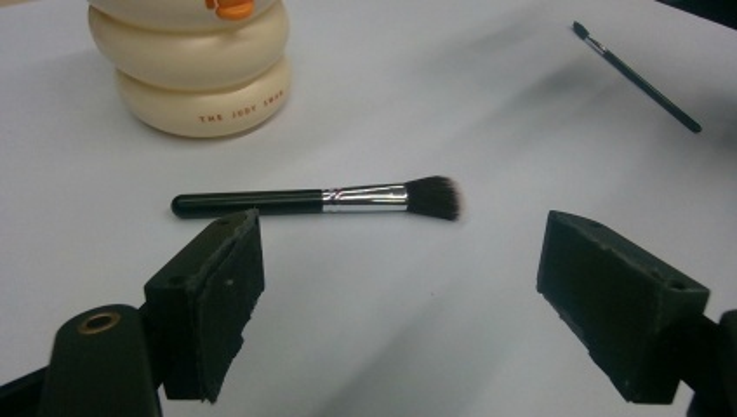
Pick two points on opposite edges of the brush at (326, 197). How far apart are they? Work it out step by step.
Real size ≈ 14.7 cm
Edge pixels: (179, 196), (458, 198)
Apparent size = √((458 − 179)² + (198 − 196)²) = 279 px
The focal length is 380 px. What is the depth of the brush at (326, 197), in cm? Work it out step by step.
Distance from the camera = focal length × real size / apparent size = 380 × 14.7 / 279 = 20.0 cm
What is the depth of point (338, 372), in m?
0.155
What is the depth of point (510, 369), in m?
0.165
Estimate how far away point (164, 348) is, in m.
0.064
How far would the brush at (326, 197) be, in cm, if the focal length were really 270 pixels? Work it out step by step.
Distance from the camera = focal length × real size / apparent size = 270 × 14.7 / 279 = 14.2 cm
